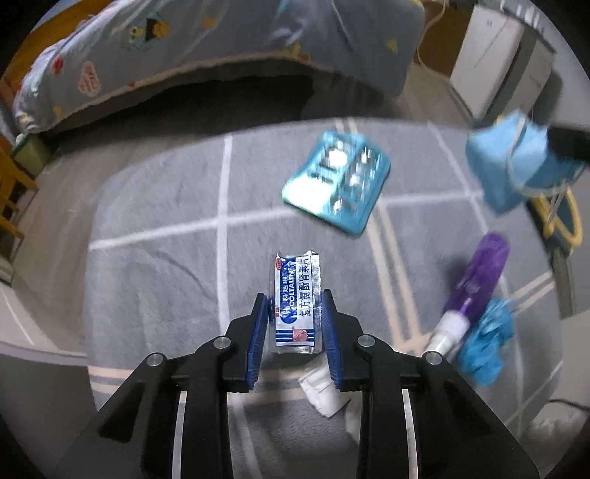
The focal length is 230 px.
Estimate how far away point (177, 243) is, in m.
0.16
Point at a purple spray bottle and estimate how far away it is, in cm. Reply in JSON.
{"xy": [476, 284], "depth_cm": 12.1}
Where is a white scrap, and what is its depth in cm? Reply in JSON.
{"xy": [325, 387], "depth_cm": 11.8}
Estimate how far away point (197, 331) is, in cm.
13.7
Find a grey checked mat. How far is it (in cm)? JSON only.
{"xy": [166, 221], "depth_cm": 17.1}
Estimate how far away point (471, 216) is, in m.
0.17
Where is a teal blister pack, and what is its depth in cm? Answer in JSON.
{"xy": [337, 179], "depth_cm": 17.8}
